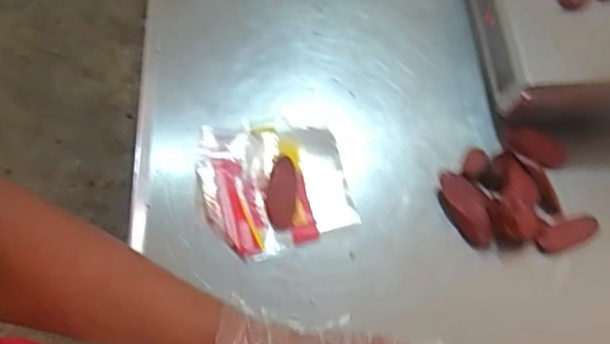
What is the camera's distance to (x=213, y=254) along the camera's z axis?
0.72 metres

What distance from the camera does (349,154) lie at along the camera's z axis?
2.559 feet

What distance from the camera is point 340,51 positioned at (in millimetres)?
860

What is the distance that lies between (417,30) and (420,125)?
160 millimetres

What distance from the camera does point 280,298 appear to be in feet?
2.25

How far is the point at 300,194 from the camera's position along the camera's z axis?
0.74 meters

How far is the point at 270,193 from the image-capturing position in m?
0.74

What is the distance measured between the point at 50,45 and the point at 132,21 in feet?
0.85

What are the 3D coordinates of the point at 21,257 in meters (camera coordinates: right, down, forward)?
(-0.217, 0.065, 0.447)

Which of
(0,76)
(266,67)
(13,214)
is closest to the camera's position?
(13,214)

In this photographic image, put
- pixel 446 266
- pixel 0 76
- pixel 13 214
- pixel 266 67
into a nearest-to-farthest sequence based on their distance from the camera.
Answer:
pixel 13 214, pixel 446 266, pixel 266 67, pixel 0 76

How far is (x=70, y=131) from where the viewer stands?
1.61 meters

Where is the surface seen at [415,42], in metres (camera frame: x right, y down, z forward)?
(0.164, -0.191, 0.862)

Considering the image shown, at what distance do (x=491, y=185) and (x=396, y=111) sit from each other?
0.17 metres

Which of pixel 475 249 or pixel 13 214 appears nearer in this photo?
pixel 13 214

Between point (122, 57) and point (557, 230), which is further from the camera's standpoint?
point (122, 57)

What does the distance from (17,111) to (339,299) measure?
1.34 m

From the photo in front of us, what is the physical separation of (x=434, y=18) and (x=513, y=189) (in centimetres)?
31.9

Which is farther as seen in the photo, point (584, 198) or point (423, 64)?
point (423, 64)

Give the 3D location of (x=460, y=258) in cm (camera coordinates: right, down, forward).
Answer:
(19.0, 10.5, 71.2)

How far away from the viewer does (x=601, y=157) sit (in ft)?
2.53

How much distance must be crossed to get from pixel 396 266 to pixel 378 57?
0.31 meters

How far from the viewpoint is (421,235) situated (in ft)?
2.39
